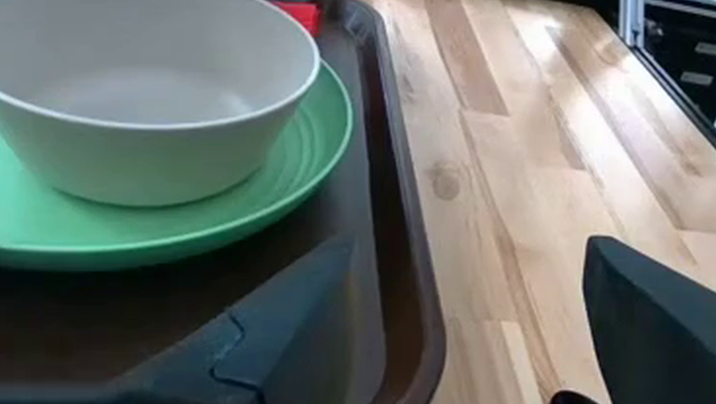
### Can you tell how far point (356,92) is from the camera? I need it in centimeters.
47.7

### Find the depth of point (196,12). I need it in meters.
0.395

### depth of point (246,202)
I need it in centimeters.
34.1

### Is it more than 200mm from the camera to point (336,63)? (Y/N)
Y

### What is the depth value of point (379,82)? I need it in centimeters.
46.1

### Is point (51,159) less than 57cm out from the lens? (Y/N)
Y

